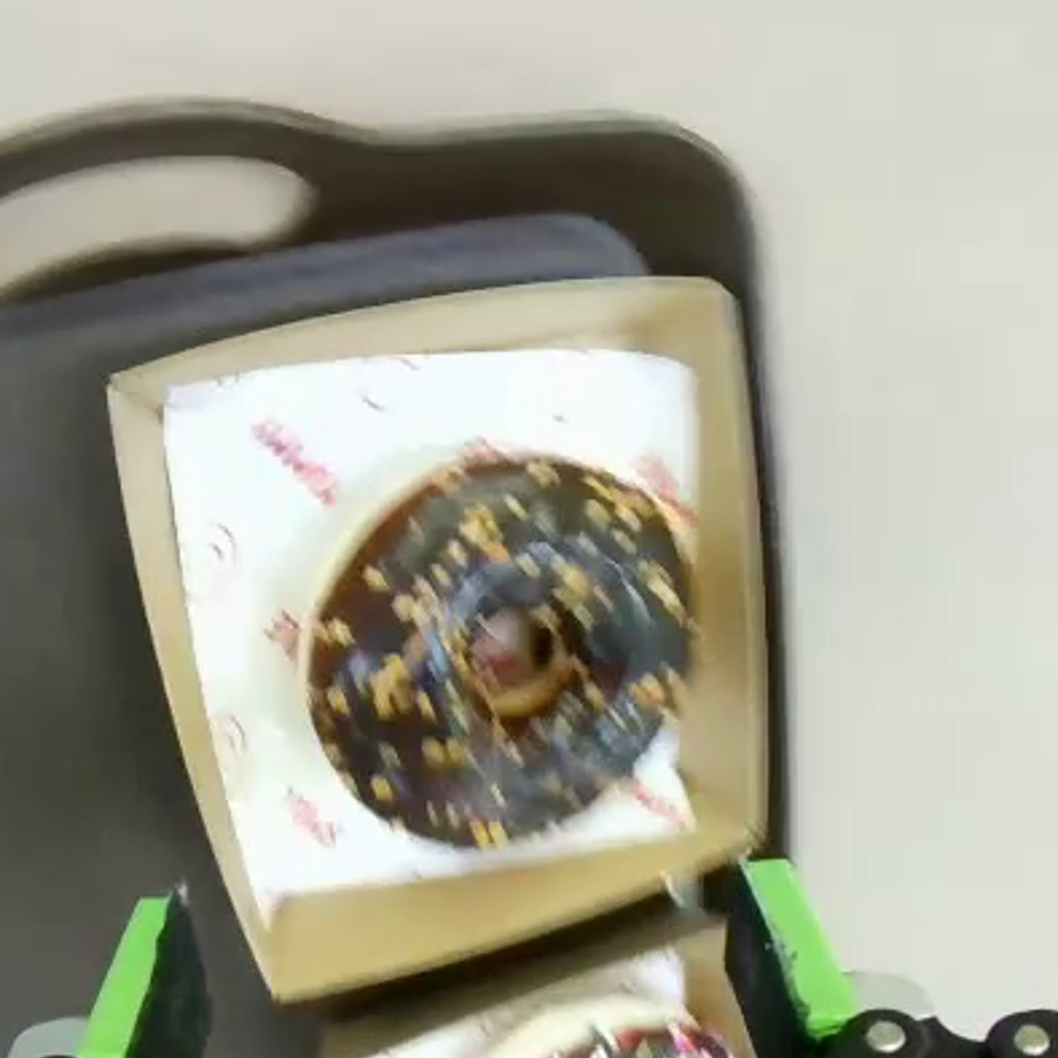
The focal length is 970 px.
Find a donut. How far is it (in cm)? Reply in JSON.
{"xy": [498, 653], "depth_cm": 21.3}
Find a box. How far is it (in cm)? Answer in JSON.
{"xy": [342, 941], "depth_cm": 23.1}
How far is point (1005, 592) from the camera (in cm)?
29.7
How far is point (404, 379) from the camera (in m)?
0.21
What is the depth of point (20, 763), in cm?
21.9
